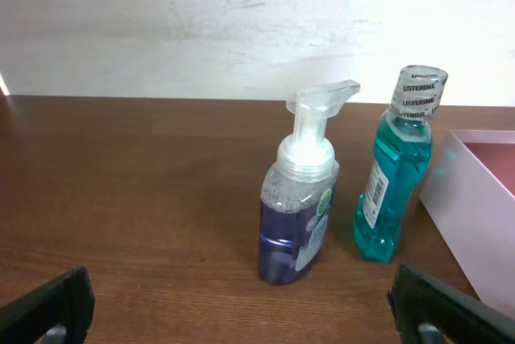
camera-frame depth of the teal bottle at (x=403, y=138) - 232 mm
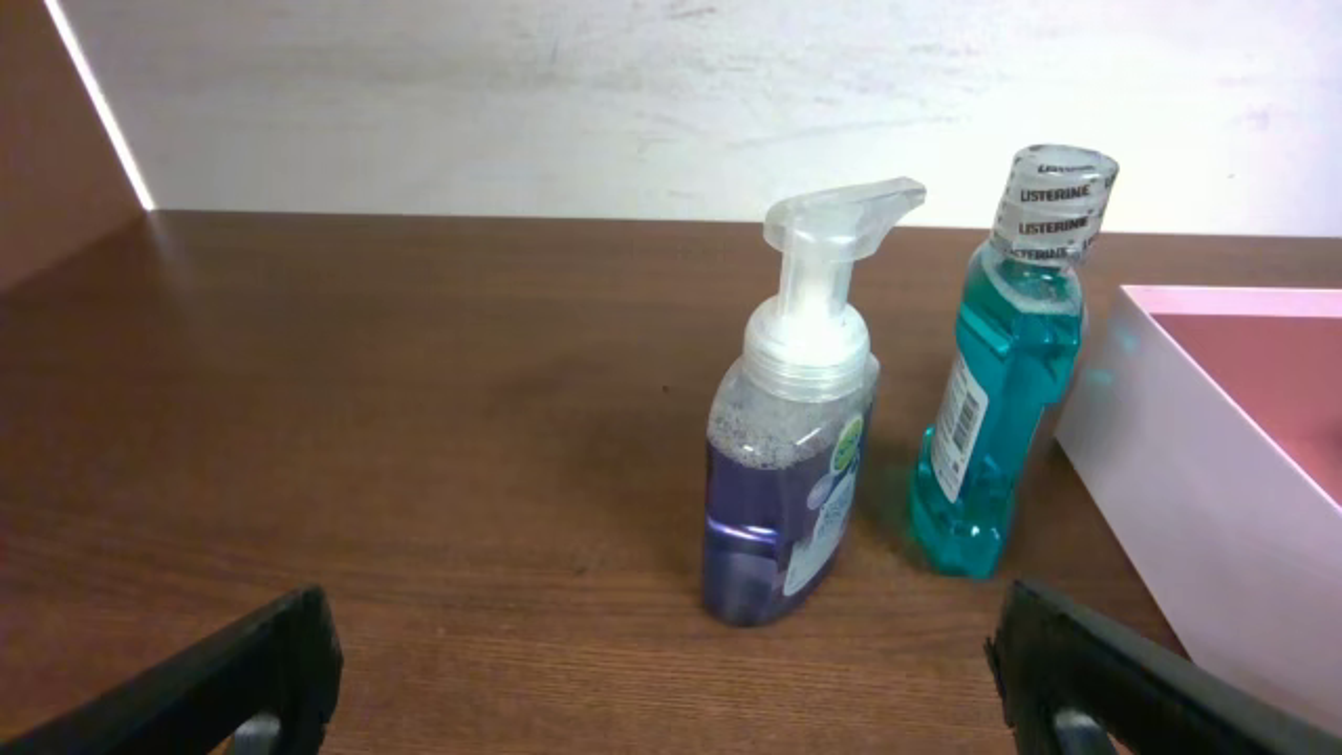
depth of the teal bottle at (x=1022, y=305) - 233 mm
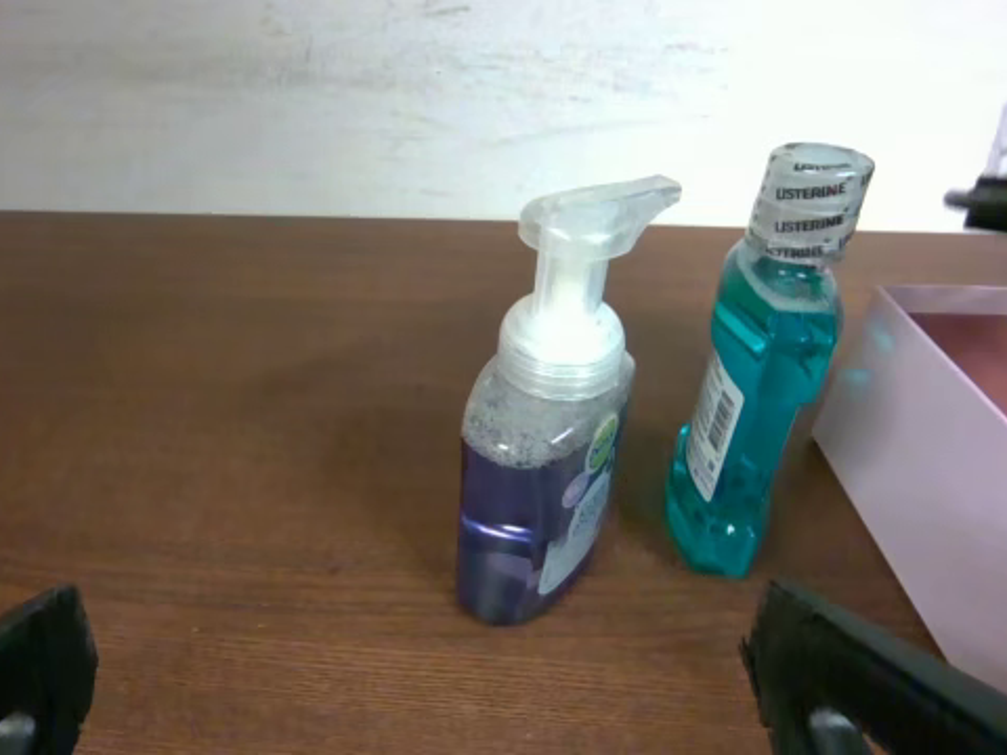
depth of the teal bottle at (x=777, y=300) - 233 mm
